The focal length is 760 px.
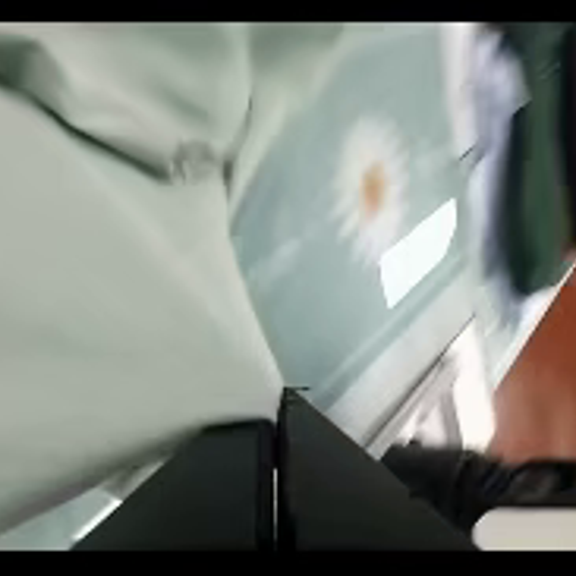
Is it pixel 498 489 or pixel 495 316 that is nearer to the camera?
pixel 498 489

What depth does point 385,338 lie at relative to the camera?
2.160 ft

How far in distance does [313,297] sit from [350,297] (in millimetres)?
53

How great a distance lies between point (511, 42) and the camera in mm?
867

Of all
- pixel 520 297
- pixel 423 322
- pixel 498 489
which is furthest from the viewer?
pixel 520 297

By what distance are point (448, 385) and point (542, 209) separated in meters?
0.283

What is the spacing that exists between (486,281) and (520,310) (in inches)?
4.48

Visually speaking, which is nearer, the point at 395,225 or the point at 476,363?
the point at 395,225

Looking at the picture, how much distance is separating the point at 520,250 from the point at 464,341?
16.8 cm

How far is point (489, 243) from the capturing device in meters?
0.842

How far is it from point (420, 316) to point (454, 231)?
11.1cm

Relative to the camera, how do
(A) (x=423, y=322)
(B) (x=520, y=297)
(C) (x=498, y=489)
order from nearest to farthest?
(C) (x=498, y=489), (A) (x=423, y=322), (B) (x=520, y=297)

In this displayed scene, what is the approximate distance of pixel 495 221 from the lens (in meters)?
0.853

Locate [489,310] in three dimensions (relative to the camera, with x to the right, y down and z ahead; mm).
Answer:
(225, 25, 846)

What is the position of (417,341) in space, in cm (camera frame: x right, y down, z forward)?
(12.0, 5.0, 70.4)

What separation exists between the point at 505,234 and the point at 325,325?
0.380m

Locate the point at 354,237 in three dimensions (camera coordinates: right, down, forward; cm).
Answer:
(5.3, -4.1, 61.0)

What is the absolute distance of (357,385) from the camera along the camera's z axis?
2.038ft

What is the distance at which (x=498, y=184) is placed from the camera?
33.79 inches

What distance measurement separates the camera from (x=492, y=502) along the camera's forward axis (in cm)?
54.0

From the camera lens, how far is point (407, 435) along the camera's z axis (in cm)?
67.8

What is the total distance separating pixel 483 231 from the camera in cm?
82.6

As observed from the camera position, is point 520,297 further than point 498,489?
Yes
